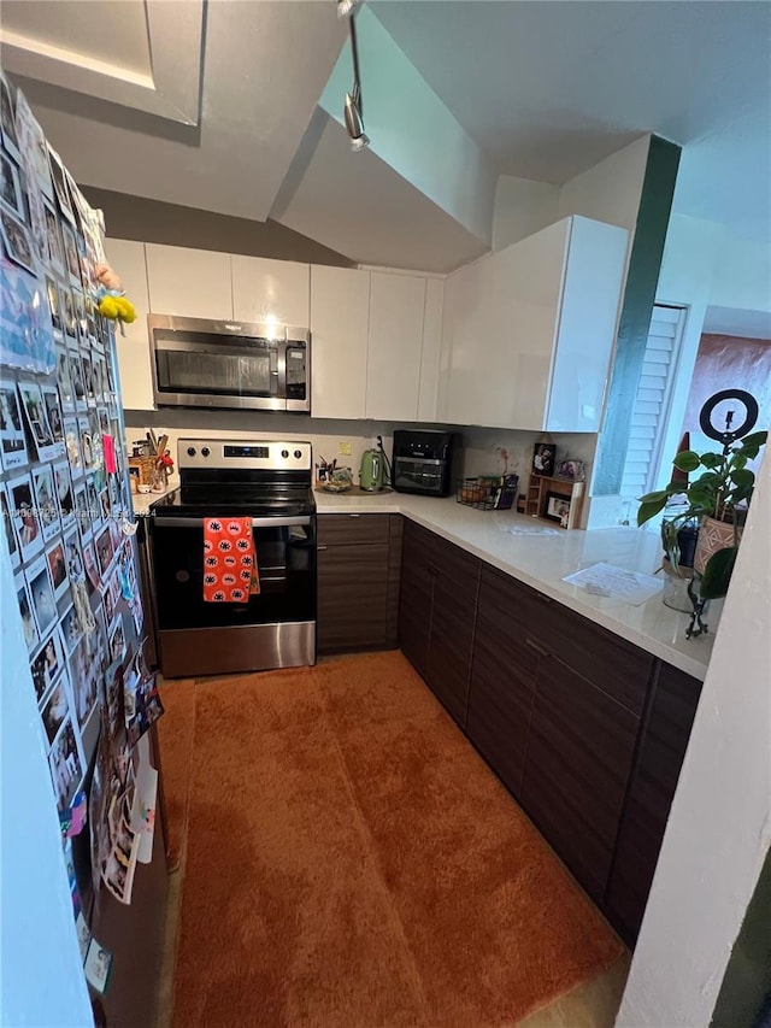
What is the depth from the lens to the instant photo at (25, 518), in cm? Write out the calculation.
Edges: (18, 477), (32, 558)
Physical span across the line of sight ≈ 9.4 cm
Span in pixels = √((32 − 18)² + (558 − 477)²) = 82 px
Focal length ≈ 430 px
Distance from the camera = focal length × physical span ÷ span in pixels = 430 × 9.4 ÷ 82 = 49.3 cm
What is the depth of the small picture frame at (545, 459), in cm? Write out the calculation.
Edges: (544, 442), (544, 476)
Physical span across the line of sight ≈ 17.0 cm
Span in pixels = 476 − 442 = 34 px
Distance from the camera = focal length × physical span ÷ span in pixels = 430 × 17.0 ÷ 34 = 215.0 cm
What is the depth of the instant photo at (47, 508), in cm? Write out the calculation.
Edges: (40, 466), (52, 537)
Physical span across the line of sight ≈ 9.2 cm
Span in pixels = √((52 − 40)² + (537 − 466)²) = 72 px
Distance from the camera = focal length × physical span ÷ span in pixels = 430 × 9.2 ÷ 72 = 54.9 cm
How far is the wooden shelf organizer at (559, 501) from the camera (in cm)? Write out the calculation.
Edges: (526, 495), (583, 505)
Physical span across the line of sight ≈ 28.5 cm
Span in pixels = √((583 − 526)² + (505 − 495)²) = 58 px
Distance from the camera = focal length × physical span ÷ span in pixels = 430 × 28.5 ÷ 58 = 211.3 cm
